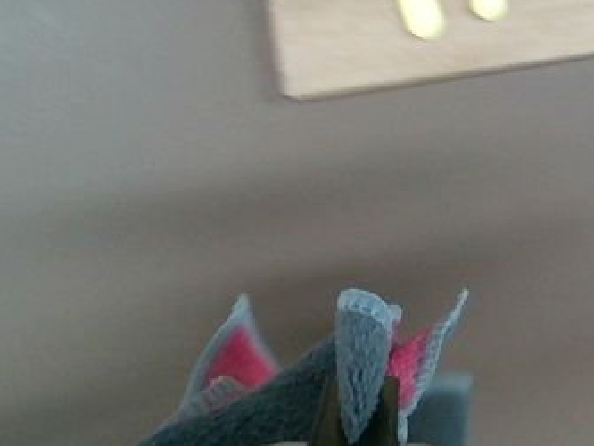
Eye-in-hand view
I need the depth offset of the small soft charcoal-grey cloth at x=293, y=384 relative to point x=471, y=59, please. -27.5 cm
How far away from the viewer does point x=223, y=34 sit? 41.1 cm
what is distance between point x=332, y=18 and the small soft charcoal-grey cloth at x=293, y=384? 29.7 cm
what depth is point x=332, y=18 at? 41.6 cm
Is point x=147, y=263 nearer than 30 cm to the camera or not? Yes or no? no
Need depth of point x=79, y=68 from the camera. 39.6 cm
